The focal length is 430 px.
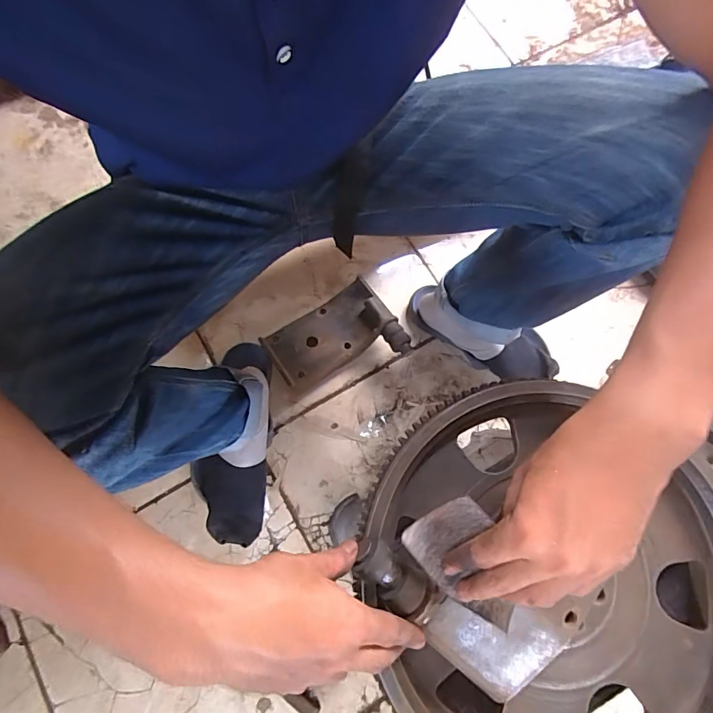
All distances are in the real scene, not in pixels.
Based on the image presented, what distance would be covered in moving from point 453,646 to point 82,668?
569mm

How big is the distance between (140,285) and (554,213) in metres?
0.341

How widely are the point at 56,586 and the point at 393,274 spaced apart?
2.154ft

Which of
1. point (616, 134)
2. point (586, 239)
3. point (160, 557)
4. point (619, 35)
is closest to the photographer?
point (160, 557)

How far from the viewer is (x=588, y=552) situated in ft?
0.748

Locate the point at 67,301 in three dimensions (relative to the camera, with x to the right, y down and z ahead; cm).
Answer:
(-19.4, -3.7, 29.1)

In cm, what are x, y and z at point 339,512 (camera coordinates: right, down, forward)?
(-2.6, 23.5, 65.4)

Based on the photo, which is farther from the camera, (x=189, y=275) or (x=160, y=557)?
(x=189, y=275)

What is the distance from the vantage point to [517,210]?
0.382 metres

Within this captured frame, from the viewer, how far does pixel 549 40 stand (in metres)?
0.881

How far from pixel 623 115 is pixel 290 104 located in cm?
23.0

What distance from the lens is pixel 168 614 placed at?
0.195 m

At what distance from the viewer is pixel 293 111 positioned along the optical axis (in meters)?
0.297

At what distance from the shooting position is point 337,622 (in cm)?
24.5

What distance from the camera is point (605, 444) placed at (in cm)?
22.6

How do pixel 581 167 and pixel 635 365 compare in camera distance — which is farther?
pixel 581 167

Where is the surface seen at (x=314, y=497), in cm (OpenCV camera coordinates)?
(-6.5, 21.9, 67.2)

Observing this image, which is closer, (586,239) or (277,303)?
(586,239)

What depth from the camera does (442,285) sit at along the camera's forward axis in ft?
1.993

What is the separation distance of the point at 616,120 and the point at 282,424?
56.1 centimetres

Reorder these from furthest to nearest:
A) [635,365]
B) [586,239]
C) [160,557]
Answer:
[586,239]
[635,365]
[160,557]

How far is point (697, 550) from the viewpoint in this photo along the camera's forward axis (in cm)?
37.3

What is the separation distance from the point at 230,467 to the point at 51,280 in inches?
15.36
